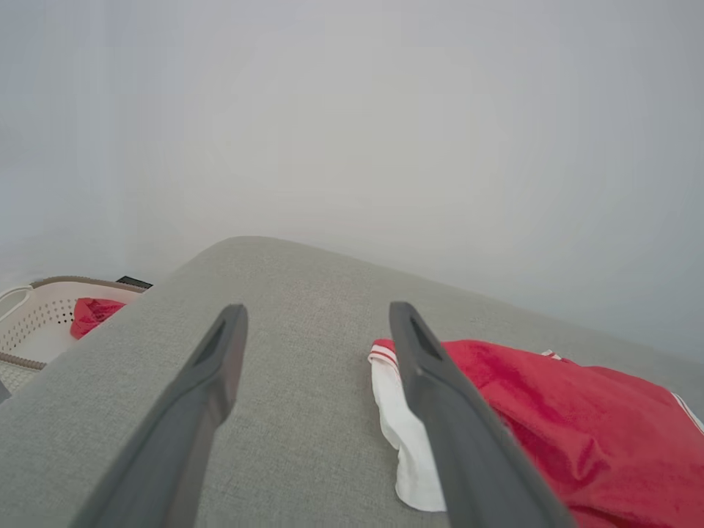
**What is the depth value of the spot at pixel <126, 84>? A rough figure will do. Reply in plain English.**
Looking through the camera, the spot at pixel <126, 84> is about 24 inches away.

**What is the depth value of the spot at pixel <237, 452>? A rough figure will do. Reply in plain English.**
Looking through the camera, the spot at pixel <237, 452> is about 10 inches away.

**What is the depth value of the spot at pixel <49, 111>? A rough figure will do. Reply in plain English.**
Looking through the camera, the spot at pixel <49, 111> is about 22 inches away.

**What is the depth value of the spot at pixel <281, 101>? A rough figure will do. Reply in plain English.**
Looking through the camera, the spot at pixel <281, 101> is about 24 inches away.

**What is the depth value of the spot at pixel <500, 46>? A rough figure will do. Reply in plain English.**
Looking through the camera, the spot at pixel <500, 46> is about 21 inches away.

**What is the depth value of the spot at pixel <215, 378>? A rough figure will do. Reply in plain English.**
Looking through the camera, the spot at pixel <215, 378> is about 3 inches away.

